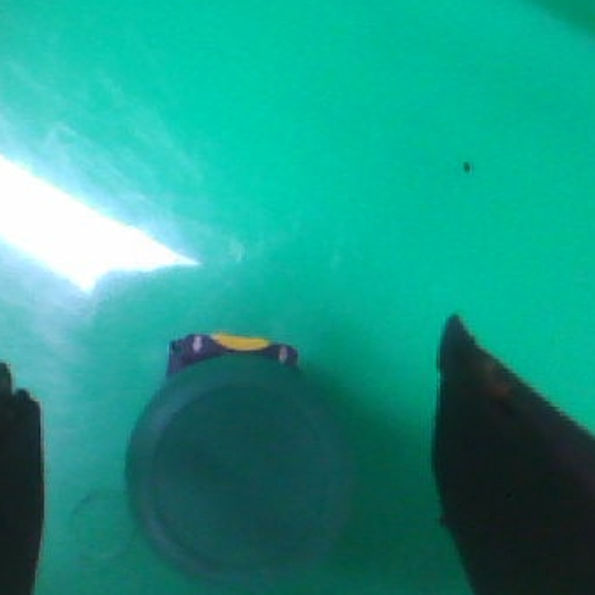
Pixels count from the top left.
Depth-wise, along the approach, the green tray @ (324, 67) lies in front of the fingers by 5.1 inches.
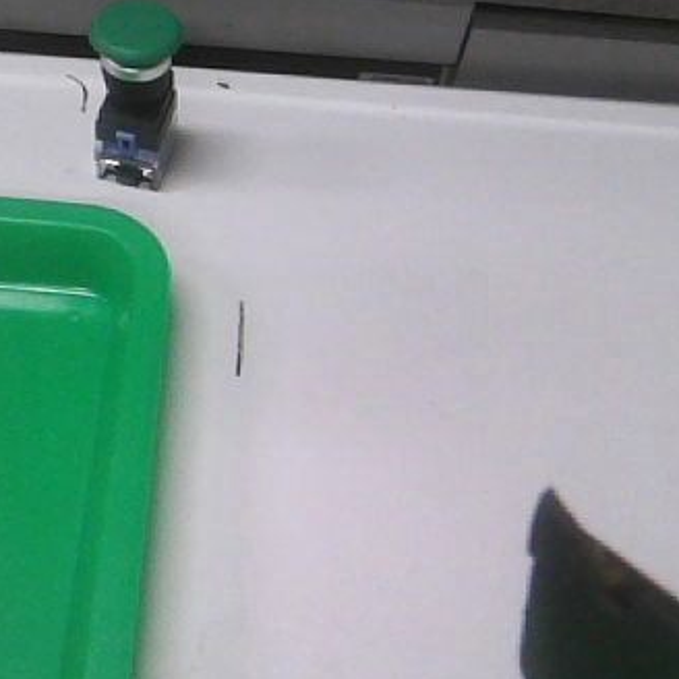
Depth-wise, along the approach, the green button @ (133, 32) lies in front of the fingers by 13.1 inches.
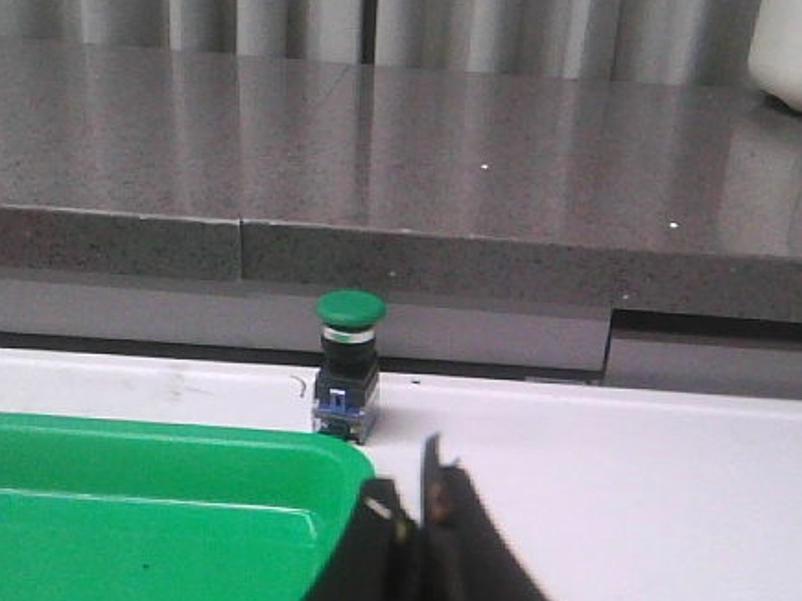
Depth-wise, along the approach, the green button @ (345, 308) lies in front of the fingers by 13.4 inches.
